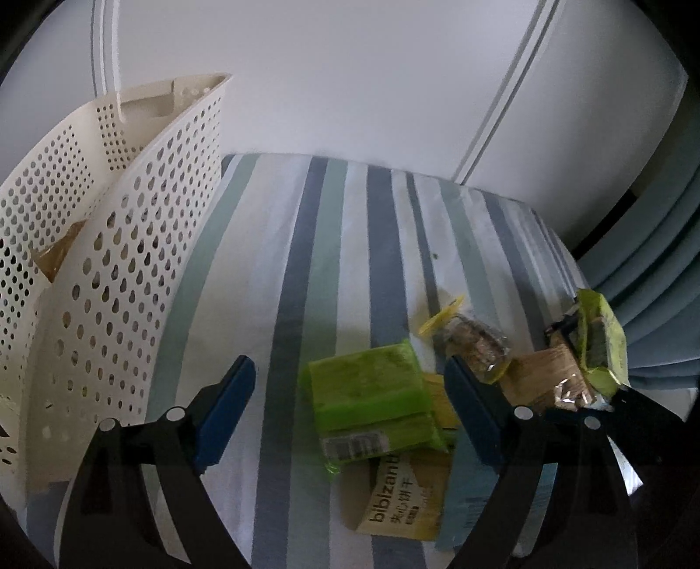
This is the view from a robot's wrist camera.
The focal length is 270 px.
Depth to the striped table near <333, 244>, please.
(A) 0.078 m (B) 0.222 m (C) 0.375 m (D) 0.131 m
B
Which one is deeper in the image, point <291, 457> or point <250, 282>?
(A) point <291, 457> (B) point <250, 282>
B
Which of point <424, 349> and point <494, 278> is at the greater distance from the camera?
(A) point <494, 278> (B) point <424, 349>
A
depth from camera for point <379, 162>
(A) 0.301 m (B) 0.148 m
A
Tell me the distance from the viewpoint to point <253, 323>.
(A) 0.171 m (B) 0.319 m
A
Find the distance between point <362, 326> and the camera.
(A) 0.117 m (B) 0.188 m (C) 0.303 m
B
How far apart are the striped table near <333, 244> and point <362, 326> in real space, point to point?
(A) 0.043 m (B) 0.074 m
B
